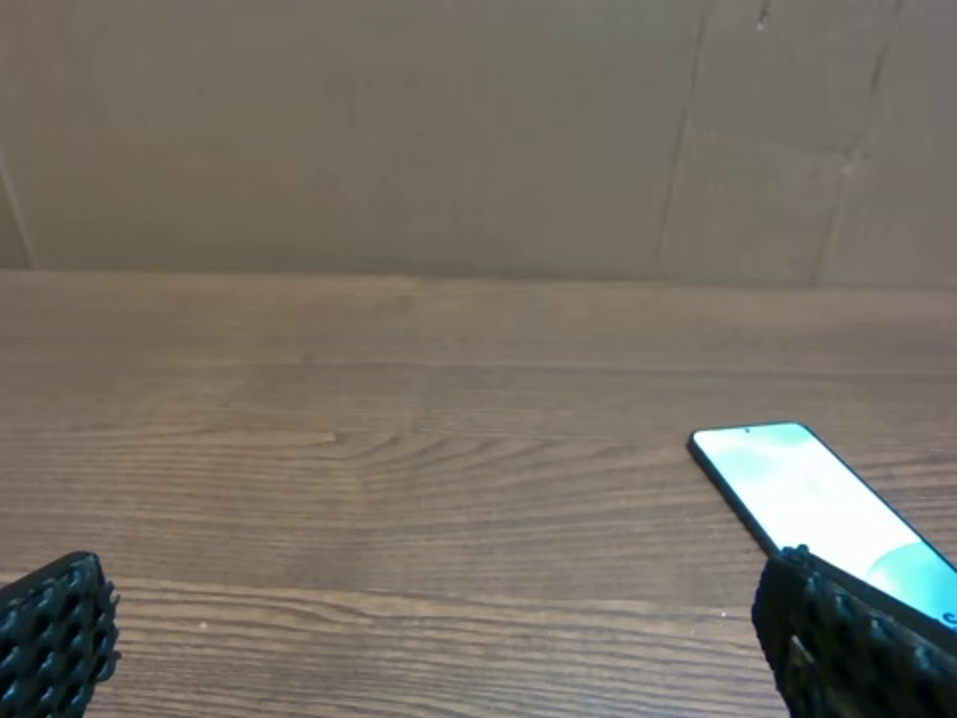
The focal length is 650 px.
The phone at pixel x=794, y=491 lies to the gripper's right.
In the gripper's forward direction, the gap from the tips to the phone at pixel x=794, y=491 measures 20.7cm.
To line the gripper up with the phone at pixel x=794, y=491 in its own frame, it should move 19.9cm right and 14.2cm down.
